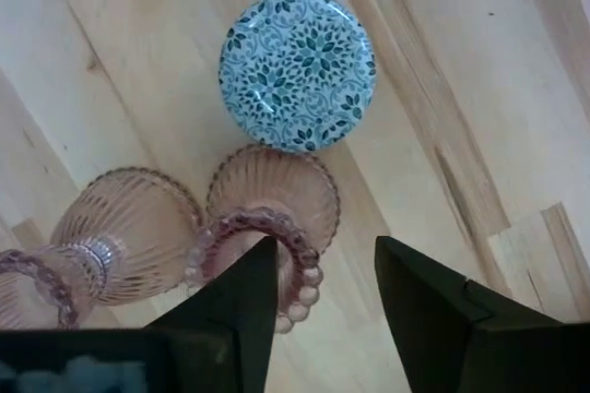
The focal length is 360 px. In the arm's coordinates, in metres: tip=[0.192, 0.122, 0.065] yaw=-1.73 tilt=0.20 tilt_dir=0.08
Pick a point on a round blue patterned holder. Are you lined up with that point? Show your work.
Round blue patterned holder: pixel (297, 71)
Spot straight below the gripper: (329, 208)
Gap right in the image ≈ -0.014 m
Gap up in the image ≈ 0.061 m
Image right, in the arm's axes = (cos(yaw), sin(yaw)) = (cos(-1.73), sin(-1.73)) = (-0.159, -0.987)
Image up, in the arm's axes = (-sin(yaw), cos(yaw)) = (0.987, -0.159)
Move = gap right × image right + gap up × image up = -0.014 × (-0.159, -0.987) + 0.061 × (0.987, -0.159) = (0.062, 0.004) m
Goal = tip + move = (0.192, 0.122) + (0.062, 0.004) = (0.254, 0.126) m
Length of the move = √(0.062² + 0.004²) = 0.062 m
Lined up (within 0.02 m)? 0.062 ≥ 0.02, so no
